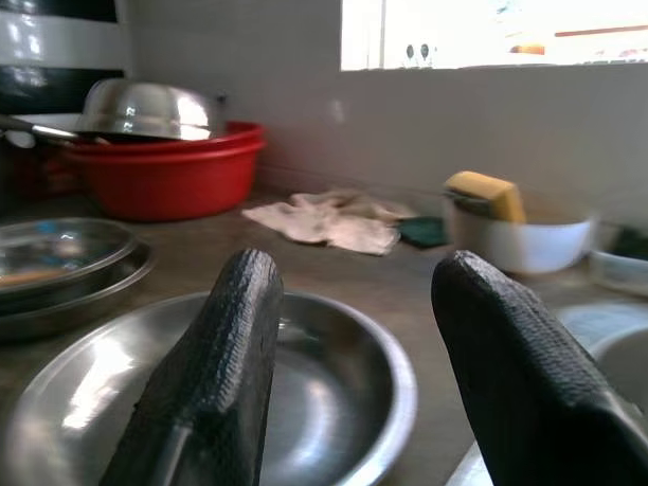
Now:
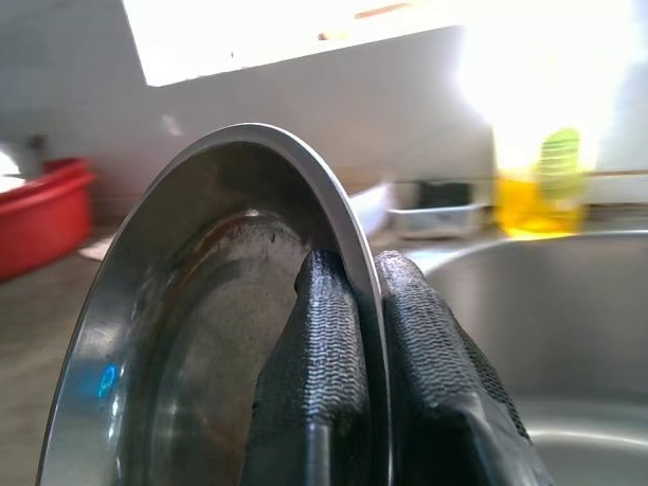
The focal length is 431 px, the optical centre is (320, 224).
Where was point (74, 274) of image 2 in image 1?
[238, 231]
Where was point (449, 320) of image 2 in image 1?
on the gripper
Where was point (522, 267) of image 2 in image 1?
out of view
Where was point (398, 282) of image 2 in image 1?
on the gripper
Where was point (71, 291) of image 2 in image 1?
[236, 246]
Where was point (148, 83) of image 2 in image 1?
[338, 66]
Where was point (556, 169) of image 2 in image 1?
out of view
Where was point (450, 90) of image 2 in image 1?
out of view
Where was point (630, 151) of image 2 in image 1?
out of view
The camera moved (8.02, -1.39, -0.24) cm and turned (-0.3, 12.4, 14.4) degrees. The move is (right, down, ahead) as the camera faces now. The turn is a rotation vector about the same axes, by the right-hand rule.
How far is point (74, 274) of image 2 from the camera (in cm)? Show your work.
Same point in image 1: (238, 231)
Lens distortion: small
With the camera's turn undone = (238, 231) rotated by (0.3, -12.4, -14.4) degrees = (141, 263)
Parallax in x = 141 - 74 = 67 px
Pixels from centre = 141 - 320 = -179 px
Depth = (focal length * move right - pixels from centre * move ahead) / parallax = (431 * 8.02 - (-179) * (-0.24)) / 67 = (3456.62 - 42.96) / 67 = 3413.66 / 67 = 51.0 cm
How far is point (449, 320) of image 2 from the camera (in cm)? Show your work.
Same point in image 1: it moves with the camera, so can't triangulate
Estimated depth: about 6.9 cm
